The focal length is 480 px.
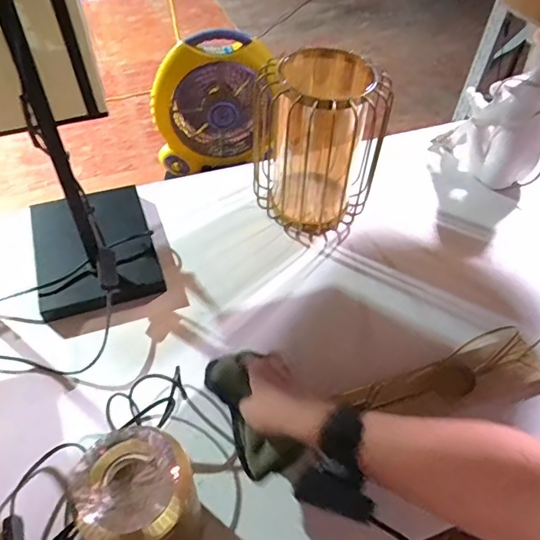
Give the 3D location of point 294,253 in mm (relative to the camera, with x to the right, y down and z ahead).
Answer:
(44, -30, 871)

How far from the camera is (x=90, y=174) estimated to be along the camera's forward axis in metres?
2.356

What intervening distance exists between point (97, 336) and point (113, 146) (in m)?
2.052

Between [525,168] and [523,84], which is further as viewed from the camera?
[525,168]

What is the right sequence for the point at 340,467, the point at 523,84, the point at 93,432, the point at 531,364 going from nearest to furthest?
1. the point at 340,467
2. the point at 93,432
3. the point at 531,364
4. the point at 523,84

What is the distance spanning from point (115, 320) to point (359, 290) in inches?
16.18

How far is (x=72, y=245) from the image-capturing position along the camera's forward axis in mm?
760

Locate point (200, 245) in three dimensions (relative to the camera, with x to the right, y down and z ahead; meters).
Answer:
(-0.124, -0.043, 0.860)

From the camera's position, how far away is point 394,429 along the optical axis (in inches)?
15.67

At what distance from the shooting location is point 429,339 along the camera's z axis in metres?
0.750

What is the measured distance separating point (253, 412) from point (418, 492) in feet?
0.597

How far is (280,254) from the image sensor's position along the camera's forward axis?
87.1 centimetres

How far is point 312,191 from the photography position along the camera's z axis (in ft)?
2.875

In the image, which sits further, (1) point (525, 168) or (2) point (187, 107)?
(2) point (187, 107)

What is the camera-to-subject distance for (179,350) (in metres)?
0.708

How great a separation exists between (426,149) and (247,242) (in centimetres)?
55.2

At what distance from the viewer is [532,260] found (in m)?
1.164

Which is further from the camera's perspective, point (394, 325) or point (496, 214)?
point (496, 214)

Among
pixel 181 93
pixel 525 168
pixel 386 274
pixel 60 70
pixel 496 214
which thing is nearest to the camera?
pixel 60 70

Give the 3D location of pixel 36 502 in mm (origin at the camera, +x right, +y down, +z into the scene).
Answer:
(-273, 271, 562)

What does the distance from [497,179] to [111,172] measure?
1.847 meters

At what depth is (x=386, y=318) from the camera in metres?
0.776

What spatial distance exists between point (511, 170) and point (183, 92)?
874 millimetres
